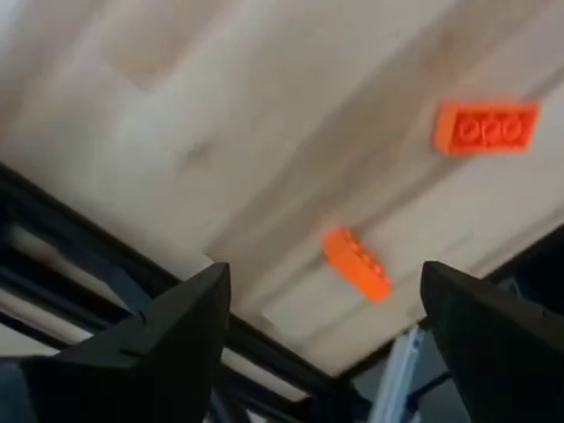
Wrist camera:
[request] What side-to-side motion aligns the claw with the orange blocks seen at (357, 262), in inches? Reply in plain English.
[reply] For the fingers to line up with the orange blocks seen at (357, 262), the hand should shift 1.7 inches to the right.
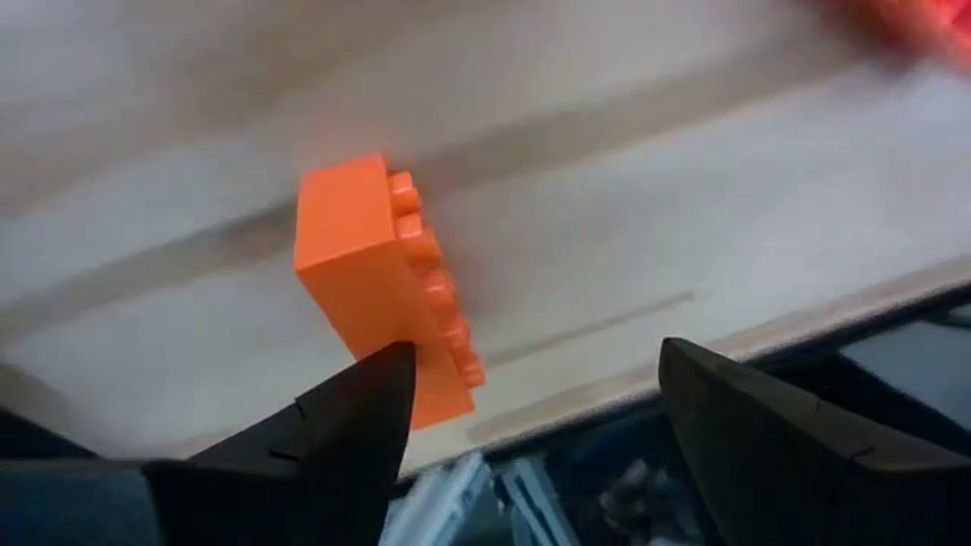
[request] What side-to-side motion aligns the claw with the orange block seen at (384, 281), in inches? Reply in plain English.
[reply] For the fingers to line up with the orange block seen at (384, 281), the hand should shift 1.2 inches to the left.
